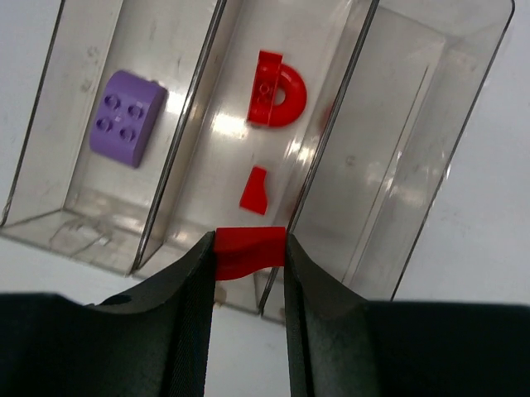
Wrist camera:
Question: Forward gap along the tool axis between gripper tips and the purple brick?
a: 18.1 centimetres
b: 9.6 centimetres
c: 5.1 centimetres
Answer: b

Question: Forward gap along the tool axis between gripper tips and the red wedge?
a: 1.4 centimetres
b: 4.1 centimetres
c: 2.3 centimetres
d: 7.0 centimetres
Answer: d

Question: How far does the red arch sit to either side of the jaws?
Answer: 1.4 centimetres right

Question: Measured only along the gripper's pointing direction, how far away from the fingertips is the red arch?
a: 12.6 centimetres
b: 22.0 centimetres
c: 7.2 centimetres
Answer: a

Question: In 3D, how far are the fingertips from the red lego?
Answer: 1.2 centimetres

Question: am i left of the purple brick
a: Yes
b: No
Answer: b

